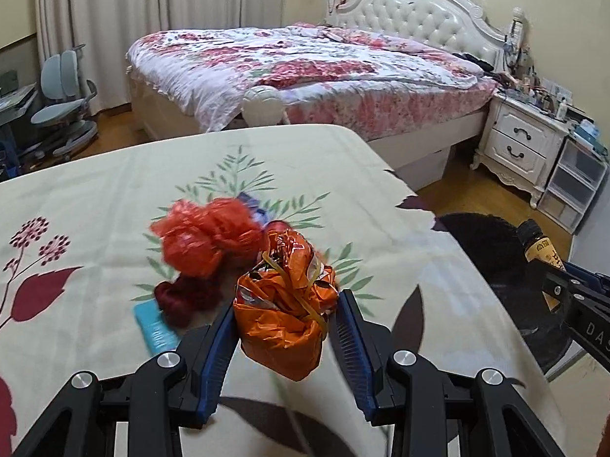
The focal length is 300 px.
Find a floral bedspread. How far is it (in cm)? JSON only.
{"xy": [378, 85], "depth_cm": 85.5}
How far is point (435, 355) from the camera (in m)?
0.178
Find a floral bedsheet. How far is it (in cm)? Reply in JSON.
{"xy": [48, 310], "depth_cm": 18.4}
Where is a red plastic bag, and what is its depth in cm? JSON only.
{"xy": [198, 235], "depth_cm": 18.3}
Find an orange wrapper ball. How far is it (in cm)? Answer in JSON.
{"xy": [283, 304], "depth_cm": 10.8}
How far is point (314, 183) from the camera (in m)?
0.330
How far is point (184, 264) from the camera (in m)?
0.179
